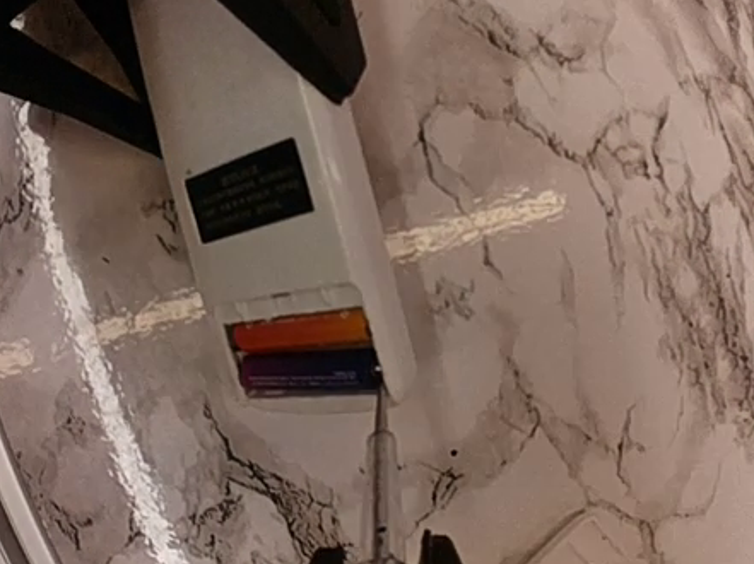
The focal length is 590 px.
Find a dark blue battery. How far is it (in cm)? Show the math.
Location: (320, 371)
Edge pixels: (308, 352), (311, 393)
Apparent size = √((311 − 308)² + (393 − 352)²) = 41 px
Physical size ≈ 1.1 cm
Distance = focal length × physical size ÷ apparent size = 590 × 1.1 ÷ 41 = 15.8 cm
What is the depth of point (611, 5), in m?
0.194
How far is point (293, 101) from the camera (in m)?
0.124
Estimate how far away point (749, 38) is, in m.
0.209
